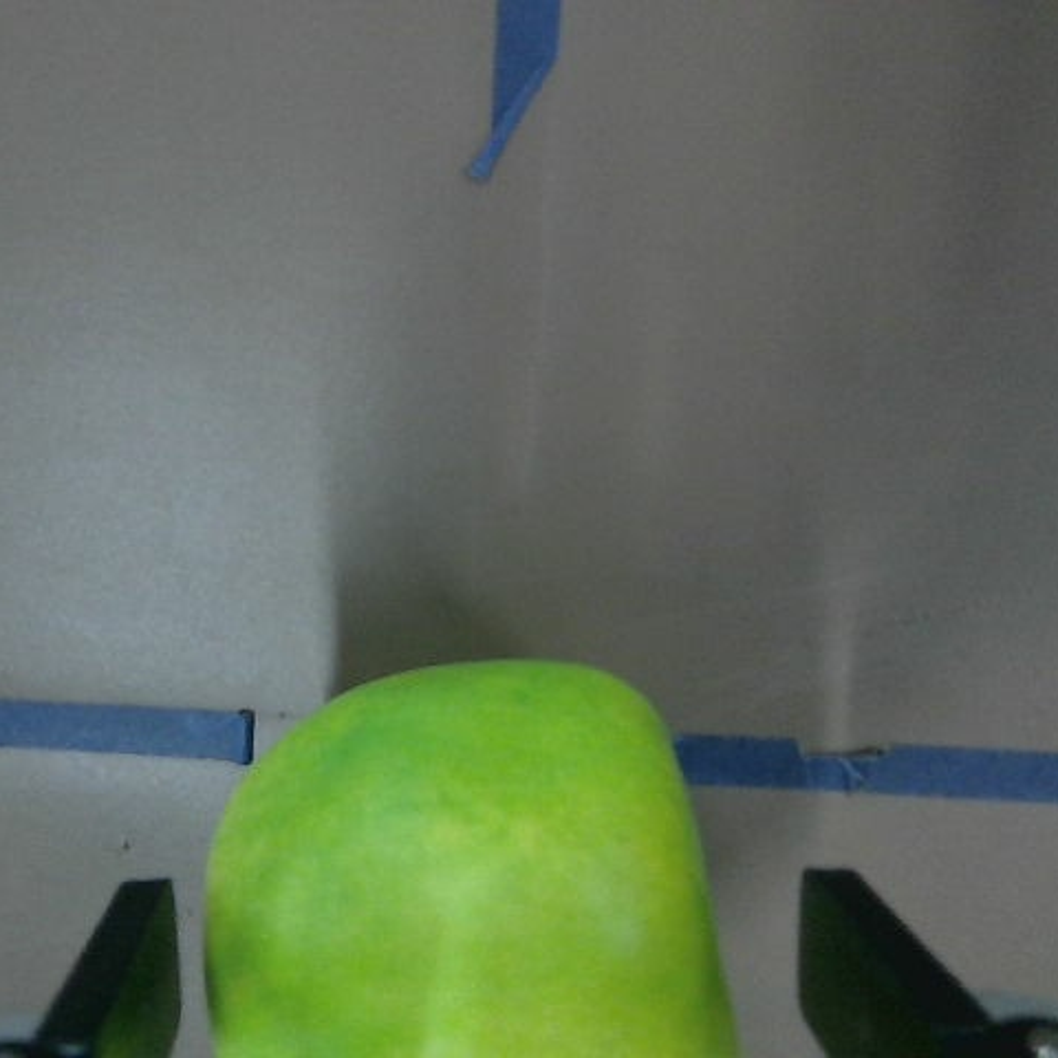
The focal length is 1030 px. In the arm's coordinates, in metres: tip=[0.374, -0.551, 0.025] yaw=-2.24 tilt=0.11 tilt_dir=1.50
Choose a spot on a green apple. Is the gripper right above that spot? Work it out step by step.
Green apple: at (457, 869)
Spot straight below the gripper: (484, 811)
Offset right in the picture ≈ -0.002 m
Offset up in the picture ≈ 0.023 m (measured in the arm's xy plane; from this camera angle, the point appears below the landing spot)
Picture right, in the arm's axes = (cos(yaw), sin(yaw)) = (cos(-2.24), sin(-2.24)) = (-0.620, -0.784)
Picture up, in the arm's axes = (-sin(yaw), cos(yaw)) = (0.784, -0.620)
Move = offset right × picture right + offset up × picture up = -0.002 × (-0.620, -0.784) + 0.023 × (0.784, -0.620) = (0.019, -0.013) m
New position = tip + move = (0.374, -0.551) + (0.019, -0.013) = (0.393, -0.564) m
Length of the move = √(0.019² + (-0.013)²) = 0.023 m
Lined up (within 0.02 m)? 0.023 ≥ 0.02, so no
